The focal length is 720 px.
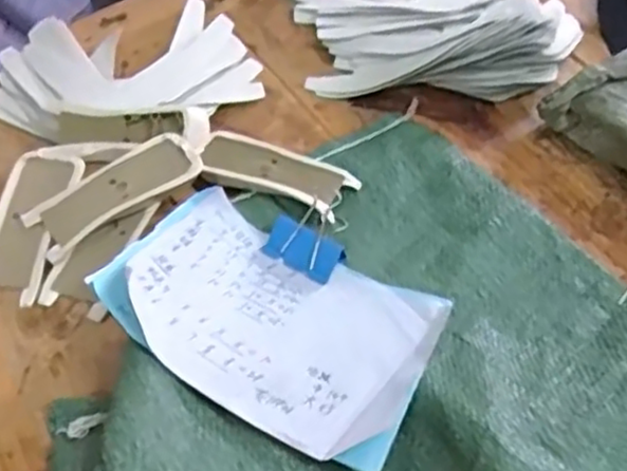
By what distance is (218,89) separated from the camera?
1.979 ft

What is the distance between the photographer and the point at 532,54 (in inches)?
23.52

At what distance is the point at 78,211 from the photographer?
482 mm

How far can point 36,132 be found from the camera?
54.7 centimetres

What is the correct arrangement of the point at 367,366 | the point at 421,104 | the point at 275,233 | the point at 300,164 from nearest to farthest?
the point at 367,366, the point at 275,233, the point at 300,164, the point at 421,104

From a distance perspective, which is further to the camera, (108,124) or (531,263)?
(108,124)

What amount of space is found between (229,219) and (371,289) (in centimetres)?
10.8

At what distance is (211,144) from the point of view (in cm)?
54.0

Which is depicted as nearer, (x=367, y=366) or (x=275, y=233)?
(x=367, y=366)

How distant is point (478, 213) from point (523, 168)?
0.247ft

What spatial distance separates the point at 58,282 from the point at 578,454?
1.059ft

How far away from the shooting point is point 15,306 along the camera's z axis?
0.453m

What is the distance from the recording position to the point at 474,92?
601 mm

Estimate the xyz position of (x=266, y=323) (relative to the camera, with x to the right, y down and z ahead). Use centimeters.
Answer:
(-2.8, 5.4, 43.9)

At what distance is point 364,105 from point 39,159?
0.853 ft

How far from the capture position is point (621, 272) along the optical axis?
0.488 meters

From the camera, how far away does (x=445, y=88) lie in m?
0.607

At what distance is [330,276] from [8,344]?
0.664ft

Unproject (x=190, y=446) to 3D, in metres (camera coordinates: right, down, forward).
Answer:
(-0.063, 0.109, 0.372)

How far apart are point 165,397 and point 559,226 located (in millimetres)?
301

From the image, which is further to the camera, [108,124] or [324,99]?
[324,99]

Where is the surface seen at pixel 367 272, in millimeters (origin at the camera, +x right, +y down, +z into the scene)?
(36, 25, 487)

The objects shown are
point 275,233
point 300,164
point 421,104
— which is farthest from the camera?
point 421,104
